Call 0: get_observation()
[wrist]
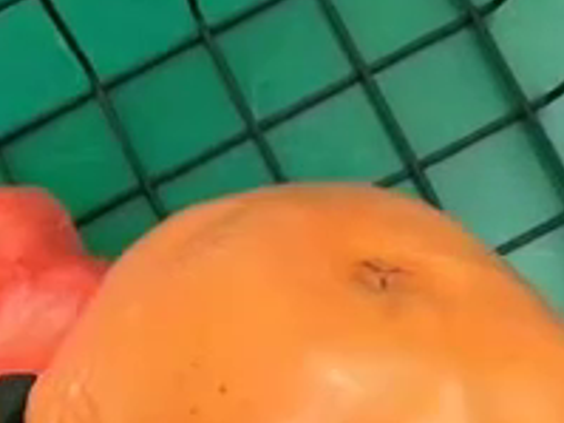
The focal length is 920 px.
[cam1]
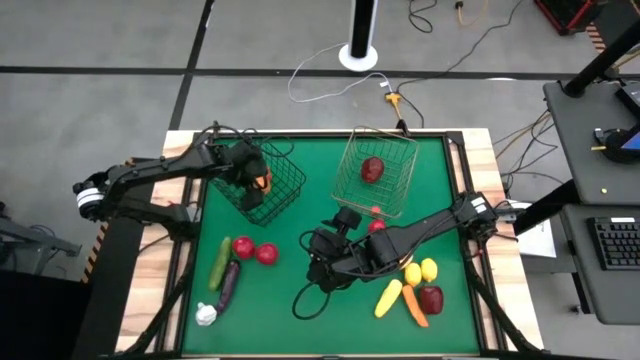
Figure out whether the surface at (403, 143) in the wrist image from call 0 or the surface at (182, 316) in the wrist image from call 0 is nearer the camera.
surface at (182, 316) in the wrist image from call 0
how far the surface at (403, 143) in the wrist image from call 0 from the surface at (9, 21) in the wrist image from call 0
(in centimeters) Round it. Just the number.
10
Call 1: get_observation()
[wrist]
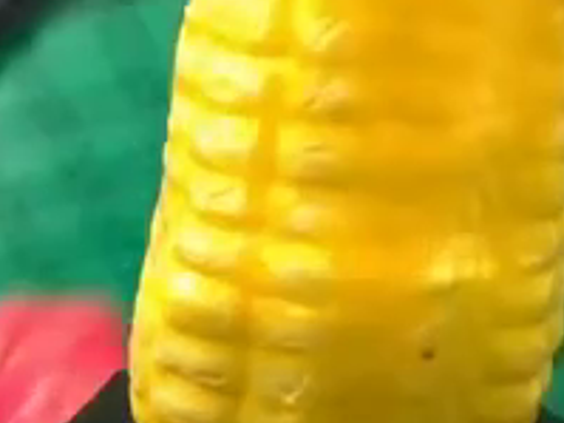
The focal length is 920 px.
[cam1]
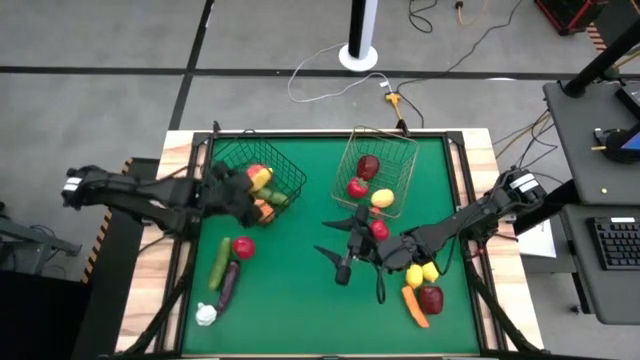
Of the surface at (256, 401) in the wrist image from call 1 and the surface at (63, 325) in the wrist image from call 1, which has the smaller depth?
surface at (256, 401) in the wrist image from call 1
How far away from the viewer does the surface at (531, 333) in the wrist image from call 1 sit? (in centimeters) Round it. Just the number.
8
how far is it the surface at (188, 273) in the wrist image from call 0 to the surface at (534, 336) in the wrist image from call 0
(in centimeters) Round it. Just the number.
3
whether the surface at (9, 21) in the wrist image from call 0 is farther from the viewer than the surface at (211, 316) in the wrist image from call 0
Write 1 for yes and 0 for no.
1
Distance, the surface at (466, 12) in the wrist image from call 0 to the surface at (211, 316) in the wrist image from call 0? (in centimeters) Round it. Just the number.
16
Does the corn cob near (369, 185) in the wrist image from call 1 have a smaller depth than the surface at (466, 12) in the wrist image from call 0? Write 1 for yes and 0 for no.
1
